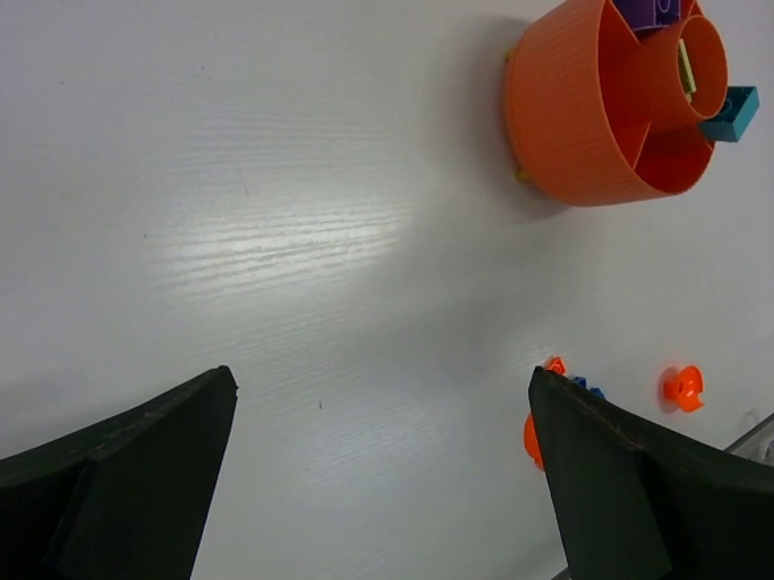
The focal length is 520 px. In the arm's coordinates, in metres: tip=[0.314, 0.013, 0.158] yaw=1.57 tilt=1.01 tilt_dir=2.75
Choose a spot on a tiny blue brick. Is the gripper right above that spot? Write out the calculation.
Tiny blue brick: at (733, 119)
Spot straight below the gripper: (239, 359)
Offset right in the image ≈ 0.294 m
Offset up in the image ≈ 0.155 m
Image right, in the arm's axes = (cos(yaw), sin(yaw)) = (cos(1.57), sin(1.57)) = (0.001, 1.000)
Image up, in the arm's axes = (-sin(yaw), cos(yaw)) = (-1.000, 0.001)
Move = offset right × image right + offset up × image up = 0.294 × (0.001, 1.000) + 0.155 × (-1.000, 0.001) = (-0.155, 0.294) m
Goal = tip + move = (0.314, 0.013) + (-0.155, 0.294) = (0.159, 0.307) m
Distance to move = √((-0.155)² + 0.294²) = 0.332 m
Lined up (within 0.02 m)? 0.332 ≥ 0.02, so no
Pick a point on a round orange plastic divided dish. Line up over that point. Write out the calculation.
Round orange plastic divided dish: at (601, 115)
Spot straight below the gripper: (239, 359)
Offset right in the image ≈ 0.186 m
Offset up in the image ≈ 0.142 m
Image right, in the arm's axes = (cos(yaw), sin(yaw)) = (cos(1.57), sin(1.57)) = (0.001, 1.000)
Image up, in the arm's axes = (-sin(yaw), cos(yaw)) = (-1.000, 0.001)
Move = offset right × image right + offset up × image up = 0.186 × (0.001, 1.000) + 0.142 × (-1.000, 0.001) = (-0.142, 0.186) m
Goal = tip + move = (0.314, 0.013) + (-0.142, 0.186) = (0.172, 0.199) m
Distance to move = √((-0.142)² + 0.186²) = 0.234 m
Lined up before moving (within 0.02 m)? 0.234 ≥ 0.02, so no
